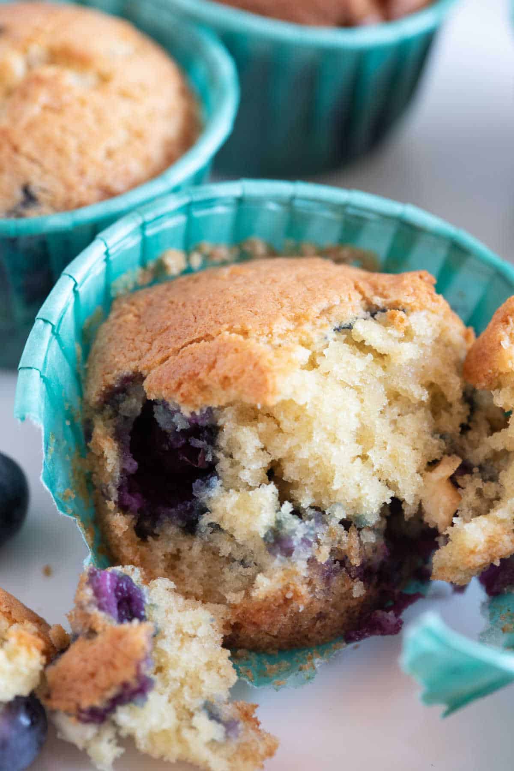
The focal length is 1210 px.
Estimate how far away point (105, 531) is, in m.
0.166
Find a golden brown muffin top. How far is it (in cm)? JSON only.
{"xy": [240, 328], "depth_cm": 16.0}
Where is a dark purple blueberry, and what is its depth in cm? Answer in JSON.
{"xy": [165, 466], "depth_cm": 16.2}
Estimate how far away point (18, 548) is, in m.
0.178
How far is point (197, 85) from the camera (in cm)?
21.4
